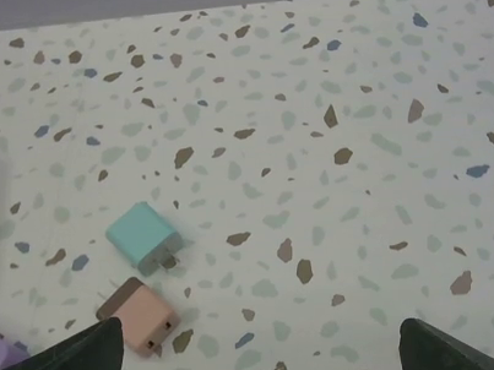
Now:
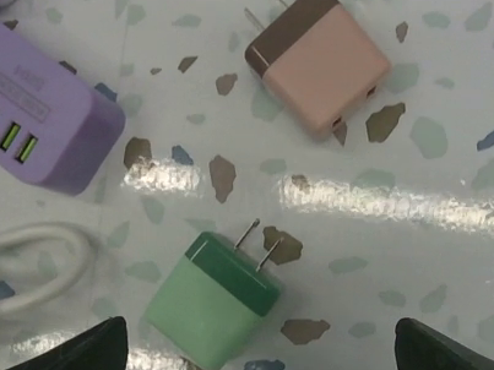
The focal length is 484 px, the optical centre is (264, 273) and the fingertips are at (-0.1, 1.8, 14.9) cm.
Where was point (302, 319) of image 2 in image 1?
out of view
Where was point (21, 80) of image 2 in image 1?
out of view
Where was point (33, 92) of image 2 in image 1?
out of view
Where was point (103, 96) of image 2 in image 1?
[16, 348]
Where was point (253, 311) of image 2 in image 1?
out of view
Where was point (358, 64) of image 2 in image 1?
[156, 311]
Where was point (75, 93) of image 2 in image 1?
out of view
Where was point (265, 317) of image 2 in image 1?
out of view
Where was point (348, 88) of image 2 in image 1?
[150, 325]
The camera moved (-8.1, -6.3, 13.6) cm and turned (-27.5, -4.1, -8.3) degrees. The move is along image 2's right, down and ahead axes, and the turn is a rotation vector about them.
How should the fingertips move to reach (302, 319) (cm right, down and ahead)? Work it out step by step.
In image 1: out of view, so can't triangulate
Depth by eye ≈ 21.3 cm
Right of the camera = (x - centre x) · depth / focal length = (302 - 264) · 21.3 / 484 = 1.7 cm
Down from the camera = (y - centre y) · depth / focal length = (319 - 273) · 21.3 / 484 = 2.0 cm
From the fingertips = (right, down, depth) - fingertips = (1.7, 2.0, 21.3) - (-0.1, 1.8, 14.9) = (1.8, 0.2, 6.4) cm
Is that point where the fingertips would close? no
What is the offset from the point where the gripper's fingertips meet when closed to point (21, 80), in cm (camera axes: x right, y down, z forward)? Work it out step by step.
In image 1: out of view, so can't triangulate
Depth by eye ≈ 19.6 cm
Right of the camera ≈ -10.0 cm
Down from the camera ≈ -7.9 cm
From the fingertips = (right, down, depth) - fingertips = (-10.0, -7.9, 19.6) - (-0.1, 1.8, 14.9) = (-9.9, -9.7, 4.7) cm
Is that point where the fingertips would close? no
